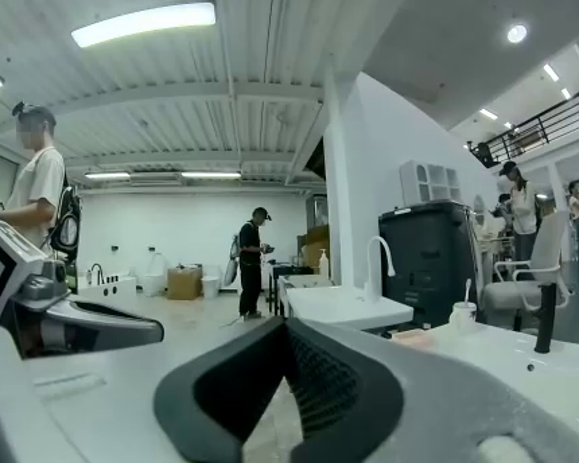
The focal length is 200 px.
Which is closer to the camera if you compare the cup at pixel [462, 314] and pixel [341, 123]?
1: pixel [341, 123]
2: the cup at pixel [462, 314]
Answer:
2
Is pixel [222, 302] or is pixel [283, 31] the farther one from the camera?
1: pixel [222, 302]
2: pixel [283, 31]
Answer:
1
Is pixel [151, 105] nearer to the camera than pixel [415, 308], or the other way round?
1: pixel [415, 308]
2: pixel [151, 105]
Answer:
1
Which object has the greater depth, pixel [457, 133] or pixel [248, 31]?
1: pixel [457, 133]
2: pixel [248, 31]
Answer:
1
Please give distance of pixel [222, 302] from the cup at pixel [462, 314].
1: 1.93 meters
2: 4.09 meters
3: 8.66 meters
Answer:
2
Estimate the real-world distance between pixel [341, 123] and pixel [151, 105].
1: 2.27 meters
2: 1.37 meters
Answer:
1
